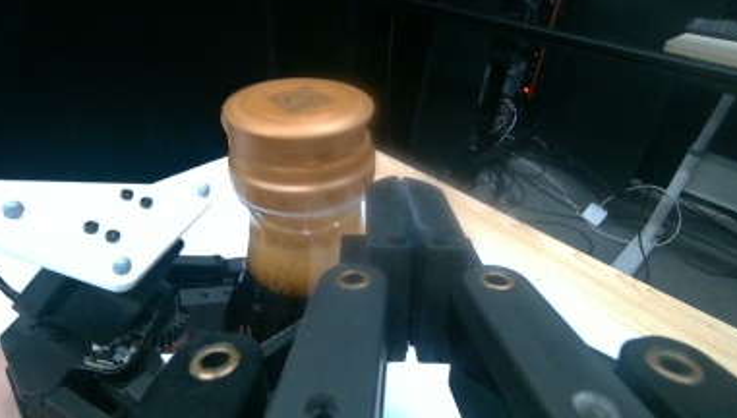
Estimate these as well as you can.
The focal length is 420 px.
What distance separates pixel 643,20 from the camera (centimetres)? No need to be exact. 145
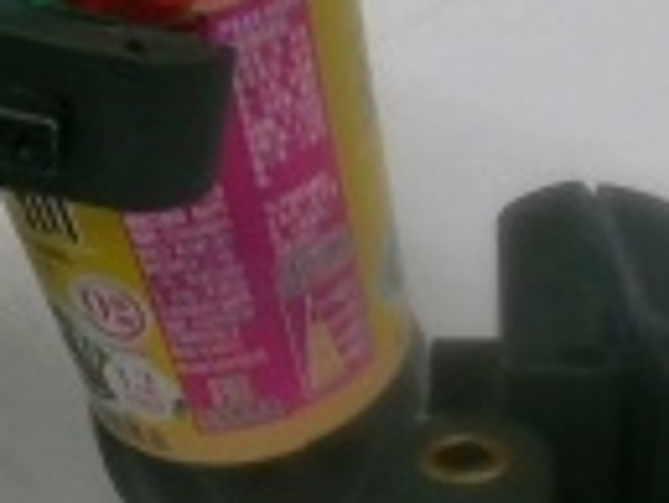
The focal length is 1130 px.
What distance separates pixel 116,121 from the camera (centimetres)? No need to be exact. 14
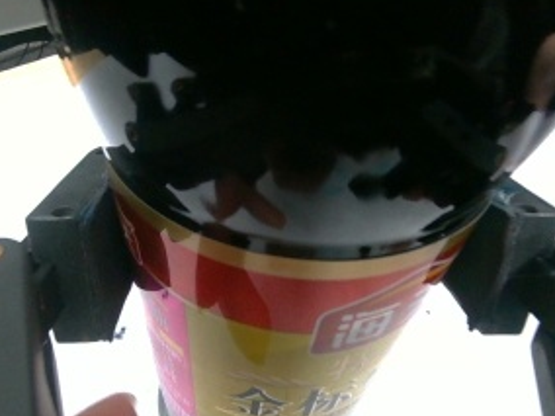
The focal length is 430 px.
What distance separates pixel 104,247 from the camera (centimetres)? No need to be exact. 8
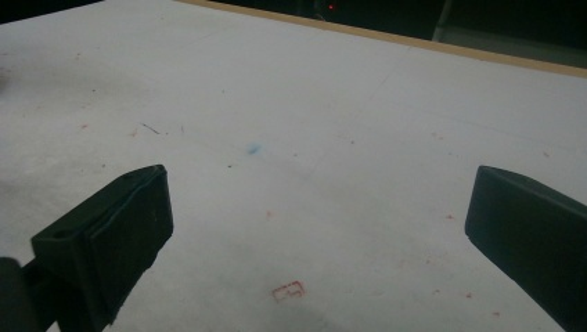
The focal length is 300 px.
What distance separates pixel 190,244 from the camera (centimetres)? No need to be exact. 16
